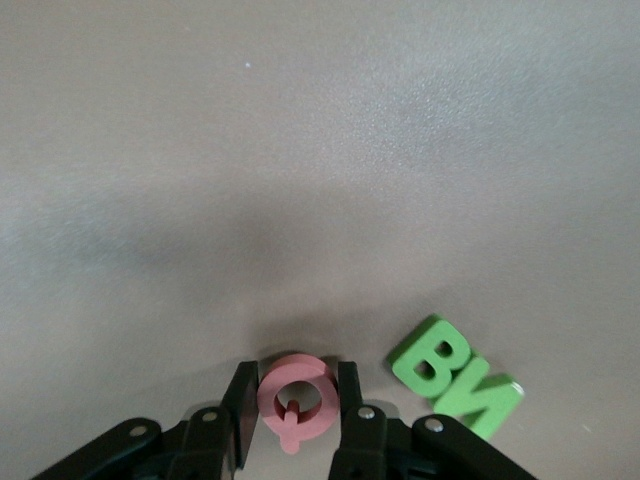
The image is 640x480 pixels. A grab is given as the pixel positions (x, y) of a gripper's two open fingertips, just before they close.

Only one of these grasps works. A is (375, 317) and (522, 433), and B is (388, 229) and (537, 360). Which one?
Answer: A

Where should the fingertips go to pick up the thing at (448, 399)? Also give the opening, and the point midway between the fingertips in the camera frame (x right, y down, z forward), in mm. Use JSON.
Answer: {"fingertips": [[413, 418], [497, 331]], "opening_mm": 53, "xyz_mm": [58, 58, 167]}

